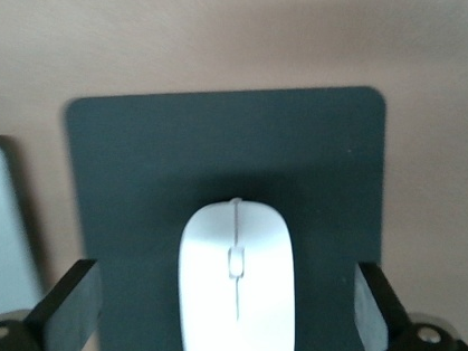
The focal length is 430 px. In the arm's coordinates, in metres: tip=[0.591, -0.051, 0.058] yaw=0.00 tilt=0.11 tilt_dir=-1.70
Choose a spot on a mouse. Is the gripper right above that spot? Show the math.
Mouse: at (236, 286)
Spot straight below the gripper: (234, 231)
Offset right in the image ≈ 0.000 m
Offset up in the image ≈ -0.029 m
Image right, in the arm's axes = (cos(yaw), sin(yaw)) = (cos(0.00), sin(0.00)) = (1.000, 0.000)
Image up, in the arm's axes = (-sin(yaw), cos(yaw)) = (0.000, 1.000)
Move = offset right × image right + offset up × image up = 0.000 × (1.000, 0.000) + (-0.029) × (0.000, 1.000) = (0.000, -0.029) m
Goal = tip + move = (0.591, -0.051) + (0.000, -0.029) = (0.591, -0.080) m
Distance to move = √(0.000² + (-0.029)²) = 0.029 m
Lined up (within 0.02 m)? 0.029 ≥ 0.02, so no
